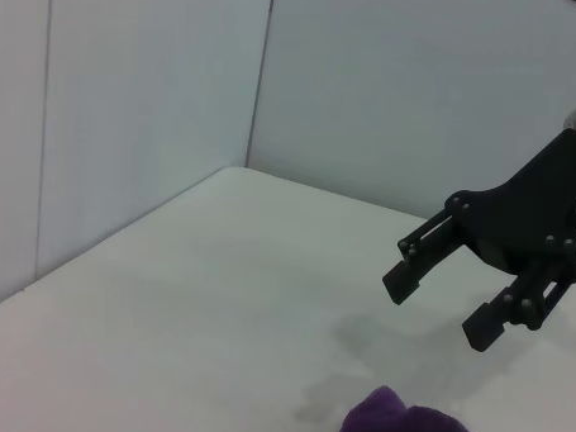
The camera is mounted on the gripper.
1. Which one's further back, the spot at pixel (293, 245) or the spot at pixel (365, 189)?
The spot at pixel (365, 189)
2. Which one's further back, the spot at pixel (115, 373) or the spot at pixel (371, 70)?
The spot at pixel (371, 70)
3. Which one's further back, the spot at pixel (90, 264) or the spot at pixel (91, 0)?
The spot at pixel (90, 264)
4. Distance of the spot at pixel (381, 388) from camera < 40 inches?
Yes
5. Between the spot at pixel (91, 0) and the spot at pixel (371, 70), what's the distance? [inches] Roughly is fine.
About 14 inches
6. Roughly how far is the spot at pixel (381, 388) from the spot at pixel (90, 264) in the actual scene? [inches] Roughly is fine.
About 10 inches
